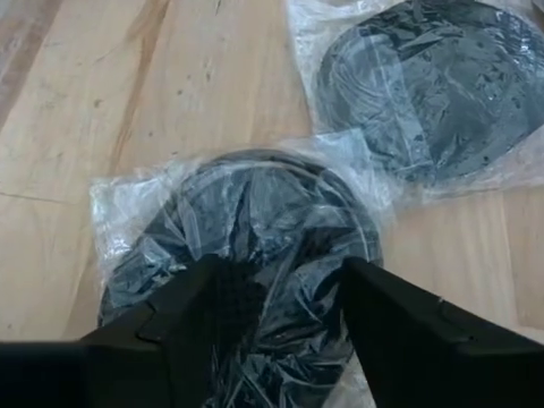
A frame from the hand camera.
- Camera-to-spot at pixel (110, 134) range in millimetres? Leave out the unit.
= 134
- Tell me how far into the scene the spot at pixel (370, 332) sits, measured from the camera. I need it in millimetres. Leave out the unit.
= 86
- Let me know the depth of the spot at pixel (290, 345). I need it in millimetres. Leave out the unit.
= 100
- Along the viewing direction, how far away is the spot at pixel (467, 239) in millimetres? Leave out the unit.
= 132
